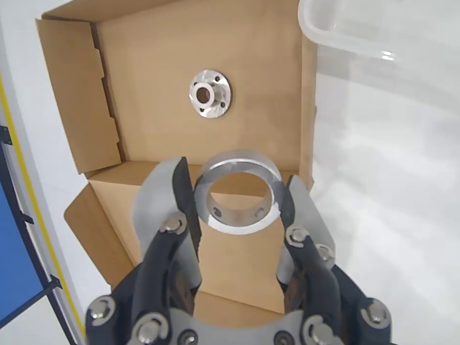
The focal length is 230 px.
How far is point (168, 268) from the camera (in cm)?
8.0
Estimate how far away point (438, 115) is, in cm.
20.8
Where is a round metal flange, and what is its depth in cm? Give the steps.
Pixel: (209, 93)
Opposite edges: (200, 72), (221, 115)
Size in the image = √((221 − 200)² + (115 − 72)²) = 48 px
Actual size ≈ 5.7 cm
Depth = focal length × actual size ÷ size in the image = 230 × 5.7 ÷ 48 = 27.3 cm
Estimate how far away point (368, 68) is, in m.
0.215
